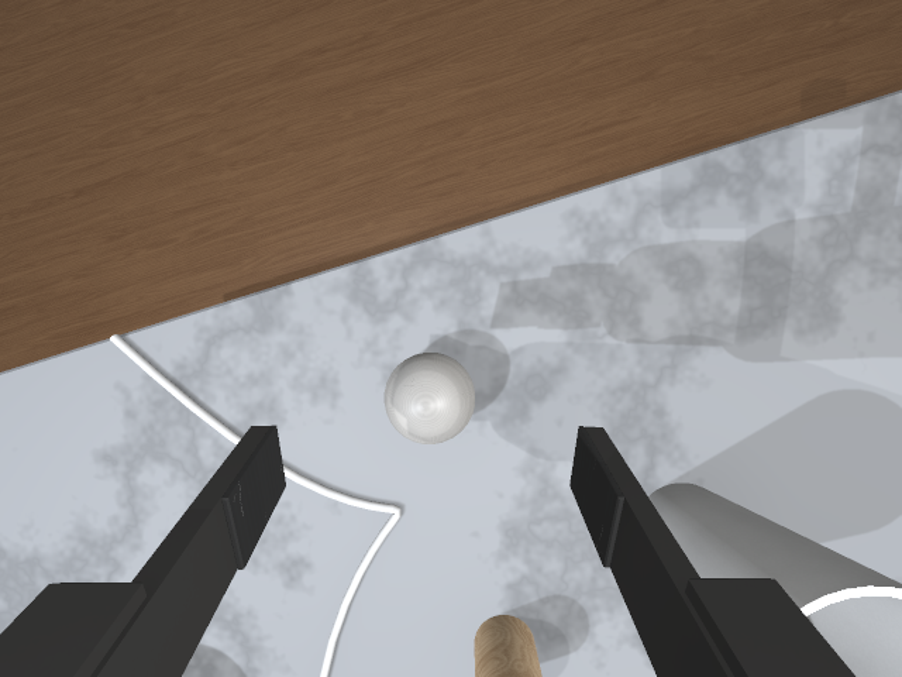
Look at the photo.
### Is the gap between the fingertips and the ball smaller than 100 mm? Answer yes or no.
Yes.

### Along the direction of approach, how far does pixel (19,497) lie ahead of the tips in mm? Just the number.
103

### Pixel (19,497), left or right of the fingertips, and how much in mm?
259 left

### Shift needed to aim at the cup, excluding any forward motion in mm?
126 right, then 46 down

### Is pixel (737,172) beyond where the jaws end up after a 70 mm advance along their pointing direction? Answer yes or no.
Yes.

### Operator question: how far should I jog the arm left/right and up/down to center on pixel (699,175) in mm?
151 right, then 80 up

